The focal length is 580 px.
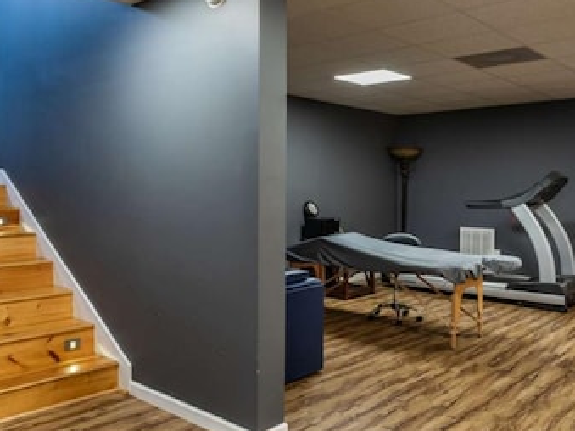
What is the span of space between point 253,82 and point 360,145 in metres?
5.56

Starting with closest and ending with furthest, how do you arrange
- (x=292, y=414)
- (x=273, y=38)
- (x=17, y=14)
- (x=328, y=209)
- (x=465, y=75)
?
(x=273, y=38) < (x=292, y=414) < (x=17, y=14) < (x=465, y=75) < (x=328, y=209)

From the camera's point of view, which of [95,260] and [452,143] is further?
[452,143]

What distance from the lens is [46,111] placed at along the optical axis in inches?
159

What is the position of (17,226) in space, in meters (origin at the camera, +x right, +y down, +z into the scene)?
(-2.13, 0.09, 4.33)

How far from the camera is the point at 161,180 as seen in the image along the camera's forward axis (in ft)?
10.5

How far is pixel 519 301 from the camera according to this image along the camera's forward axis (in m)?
6.79

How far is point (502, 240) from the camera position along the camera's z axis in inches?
315

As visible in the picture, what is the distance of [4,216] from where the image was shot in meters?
4.30

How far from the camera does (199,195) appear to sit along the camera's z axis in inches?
119

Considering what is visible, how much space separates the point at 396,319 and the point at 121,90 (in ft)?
11.9

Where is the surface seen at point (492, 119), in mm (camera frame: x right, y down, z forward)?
(2681, -1290, 8041)

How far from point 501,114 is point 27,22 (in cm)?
608

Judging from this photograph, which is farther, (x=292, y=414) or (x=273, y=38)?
(x=292, y=414)

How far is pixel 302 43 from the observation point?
14.7 ft

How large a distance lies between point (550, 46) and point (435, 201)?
4.08 meters

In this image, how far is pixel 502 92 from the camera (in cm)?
684

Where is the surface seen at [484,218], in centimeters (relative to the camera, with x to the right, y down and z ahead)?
(259, 2, 815)

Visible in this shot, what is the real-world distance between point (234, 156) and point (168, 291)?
3.00 feet

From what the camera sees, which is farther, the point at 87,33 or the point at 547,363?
the point at 547,363

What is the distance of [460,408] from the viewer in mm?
3640

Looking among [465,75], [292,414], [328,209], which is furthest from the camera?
[328,209]

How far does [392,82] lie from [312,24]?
2.35 meters
